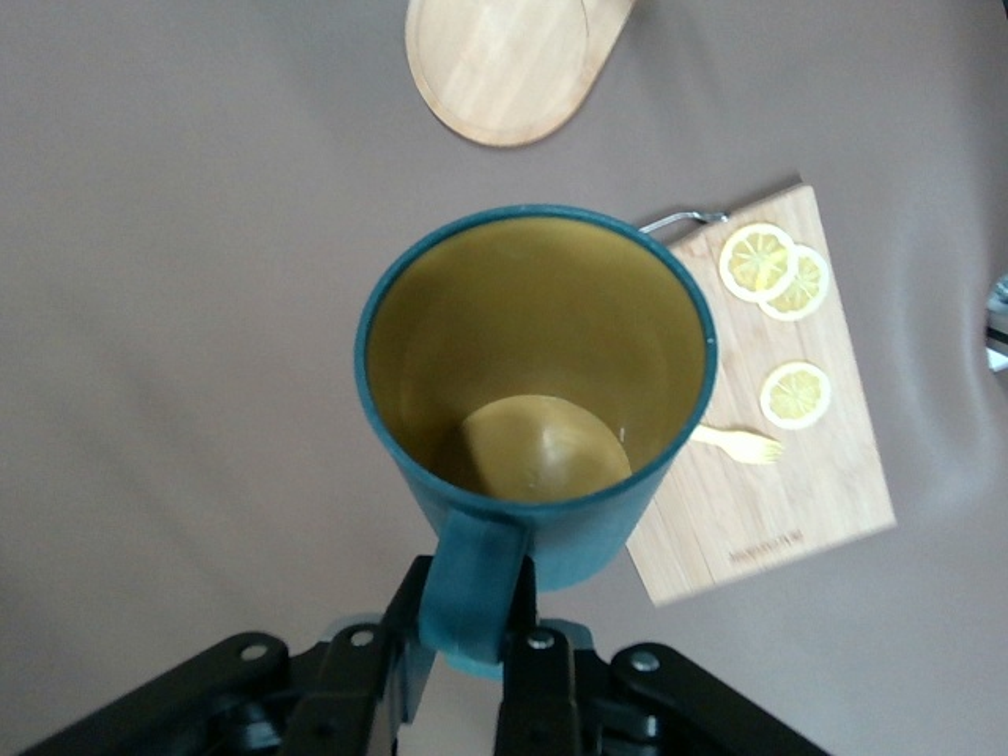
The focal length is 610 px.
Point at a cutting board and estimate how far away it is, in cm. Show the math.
Pixel: (506, 70)
Edge pixels: (411, 73), (597, 73)
Span in the image = 597 − 411 = 186 px
Real span ≈ 13.2 cm
Depth = focal length × real span ÷ span in the image = 610 × 13.2 ÷ 186 = 43.3 cm
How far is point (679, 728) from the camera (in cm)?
9.7
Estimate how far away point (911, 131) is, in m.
0.45
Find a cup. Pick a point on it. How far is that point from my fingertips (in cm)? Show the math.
Where the fingertips would meet: at (470, 615), depth ≈ 16.4 cm
Cup: at (537, 347), depth ≈ 19.9 cm
Forward = object depth − fingertip depth = 19.9 − 16.4 = 3.5 cm
Right of the fingertips ≈ 2.0 cm
Down from the fingertips ≈ -7.4 cm
Total distance = √(forward² + right² + down²) = √(3.5² + 2.0² + (-7.4)²) = 8.4 cm
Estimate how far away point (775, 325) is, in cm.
49.4
